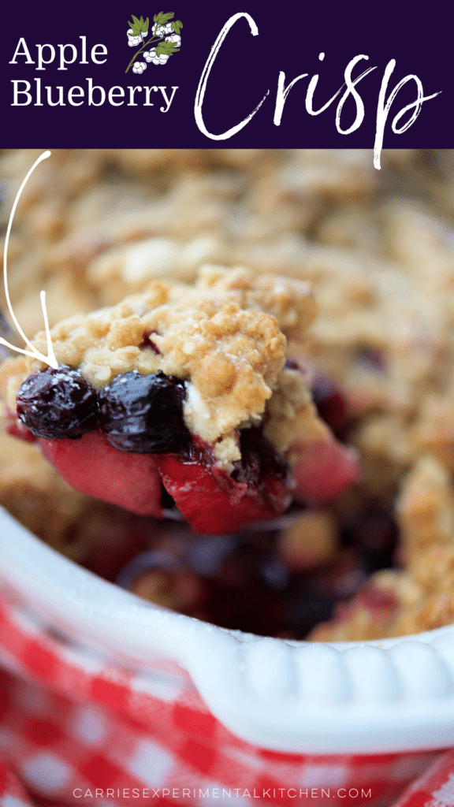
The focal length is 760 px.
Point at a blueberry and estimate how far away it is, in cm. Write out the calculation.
Location: (143, 413)
Opposite edges: (99, 396), (188, 431)
Size in pixels = √((188 − 99)² + (431 − 396)²) = 96 px
True size ≈ 1.4 cm
Depth = focal length × true size ÷ size in pixels = 760 × 1.4 ÷ 96 = 11.1 cm
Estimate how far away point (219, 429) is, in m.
0.11
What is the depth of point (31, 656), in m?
0.12
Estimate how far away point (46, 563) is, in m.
0.12
